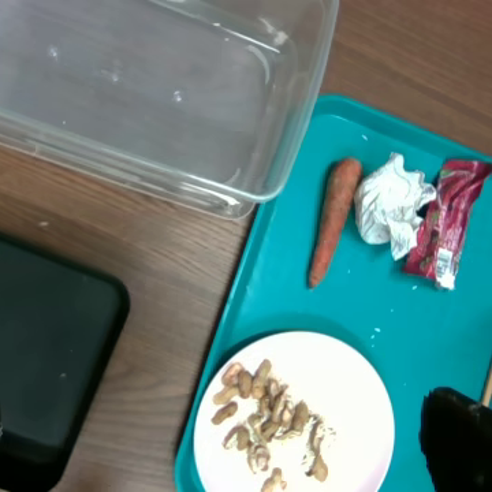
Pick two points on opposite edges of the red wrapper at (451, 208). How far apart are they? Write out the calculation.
Actual span: about 12.4 cm
Edge pixels: (428, 278), (468, 160)
Span in the image = sqrt((468 - 428)^2 + (278 - 160)^2) = 125 px
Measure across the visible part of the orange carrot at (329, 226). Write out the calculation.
Actual span: about 12.4 cm
Edge pixels: (311, 287), (350, 159)
Span in the image = sqrt((350 - 311)^2 + (287 - 159)^2) = 134 px
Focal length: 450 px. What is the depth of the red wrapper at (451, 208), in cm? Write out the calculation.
Depth = focal length * actual span / span in the image = 450 * 12.4 / 125 = 44.6 cm
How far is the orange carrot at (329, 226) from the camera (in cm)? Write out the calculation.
Depth = focal length * actual span / span in the image = 450 * 12.4 / 134 = 41.6 cm
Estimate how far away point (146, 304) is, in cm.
40.5
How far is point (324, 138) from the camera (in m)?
0.436
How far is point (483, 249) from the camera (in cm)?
45.7
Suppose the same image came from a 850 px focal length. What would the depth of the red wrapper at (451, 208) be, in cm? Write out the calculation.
Depth = focal length * actual span / span in the image = 850 * 12.4 / 125 = 84.3 cm
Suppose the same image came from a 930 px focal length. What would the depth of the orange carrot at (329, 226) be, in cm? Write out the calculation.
Depth = focal length * actual span / span in the image = 930 * 12.4 / 134 = 86.1 cm
